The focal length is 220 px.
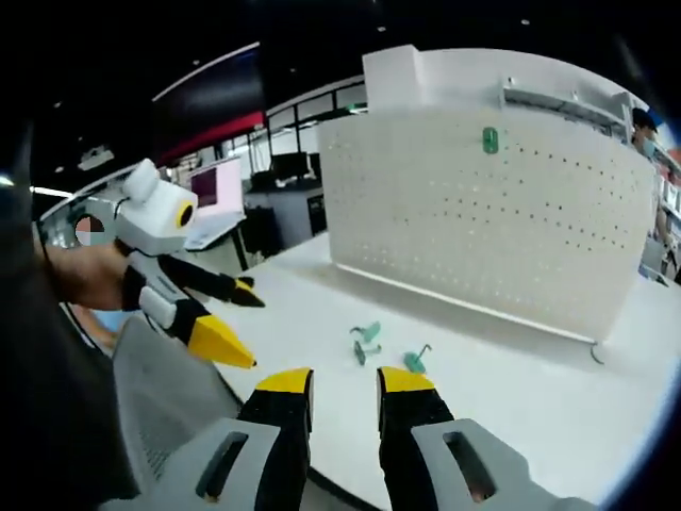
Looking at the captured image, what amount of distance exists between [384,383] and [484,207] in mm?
341

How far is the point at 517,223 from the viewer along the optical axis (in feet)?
0.92

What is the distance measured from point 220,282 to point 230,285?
0.041 ft

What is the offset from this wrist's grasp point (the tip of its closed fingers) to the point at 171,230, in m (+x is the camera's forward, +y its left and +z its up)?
(0.026, 0.162, 0.084)

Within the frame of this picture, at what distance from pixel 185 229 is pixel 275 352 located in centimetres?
24.9

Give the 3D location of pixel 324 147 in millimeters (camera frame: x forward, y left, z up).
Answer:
(467, 47, 266)

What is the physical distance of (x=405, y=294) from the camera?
464 mm

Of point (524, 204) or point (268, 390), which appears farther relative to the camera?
point (524, 204)

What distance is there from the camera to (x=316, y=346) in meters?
0.35

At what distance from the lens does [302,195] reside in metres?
2.29

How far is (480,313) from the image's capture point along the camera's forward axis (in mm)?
376

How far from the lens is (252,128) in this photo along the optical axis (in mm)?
576

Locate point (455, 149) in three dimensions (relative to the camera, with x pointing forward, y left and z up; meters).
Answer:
(0.301, -0.181, 0.186)

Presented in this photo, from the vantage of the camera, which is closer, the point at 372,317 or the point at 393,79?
the point at 372,317

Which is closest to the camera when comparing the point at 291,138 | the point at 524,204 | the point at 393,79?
the point at 524,204

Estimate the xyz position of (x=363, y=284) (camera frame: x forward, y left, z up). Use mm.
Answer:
(515, -43, -49)

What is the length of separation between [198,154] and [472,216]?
5288mm

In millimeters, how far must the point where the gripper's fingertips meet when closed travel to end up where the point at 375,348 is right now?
232

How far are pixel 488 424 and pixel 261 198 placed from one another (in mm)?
2968

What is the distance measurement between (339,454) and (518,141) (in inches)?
19.05

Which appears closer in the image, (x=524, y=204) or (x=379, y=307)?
(x=524, y=204)

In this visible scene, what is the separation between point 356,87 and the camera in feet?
9.73

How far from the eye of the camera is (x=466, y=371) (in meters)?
0.27

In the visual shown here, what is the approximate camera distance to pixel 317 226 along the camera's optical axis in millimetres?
2511

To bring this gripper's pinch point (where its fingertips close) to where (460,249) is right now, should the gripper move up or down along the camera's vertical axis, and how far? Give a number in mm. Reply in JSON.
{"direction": "up", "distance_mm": 80}

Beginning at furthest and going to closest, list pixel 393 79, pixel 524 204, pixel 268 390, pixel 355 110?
pixel 355 110 → pixel 393 79 → pixel 524 204 → pixel 268 390

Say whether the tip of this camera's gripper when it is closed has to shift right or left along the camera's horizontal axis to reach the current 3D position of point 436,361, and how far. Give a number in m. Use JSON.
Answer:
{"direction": "right", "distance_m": 0.129}
